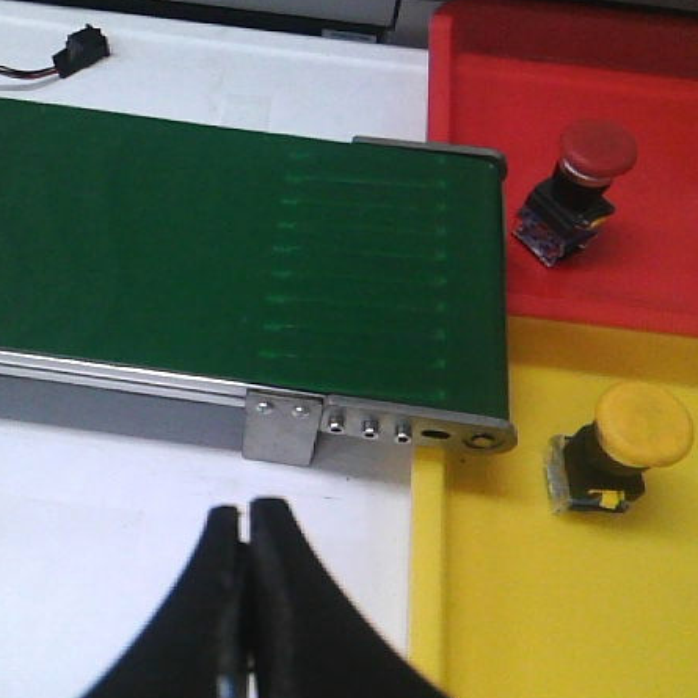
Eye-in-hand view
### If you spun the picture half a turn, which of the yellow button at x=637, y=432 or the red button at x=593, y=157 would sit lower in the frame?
The red button

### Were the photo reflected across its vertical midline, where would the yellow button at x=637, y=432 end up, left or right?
Left

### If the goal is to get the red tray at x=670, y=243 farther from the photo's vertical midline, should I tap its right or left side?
Left

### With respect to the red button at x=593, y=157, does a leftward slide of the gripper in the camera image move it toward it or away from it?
Away from it

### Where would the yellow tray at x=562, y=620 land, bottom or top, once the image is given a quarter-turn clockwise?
Bottom

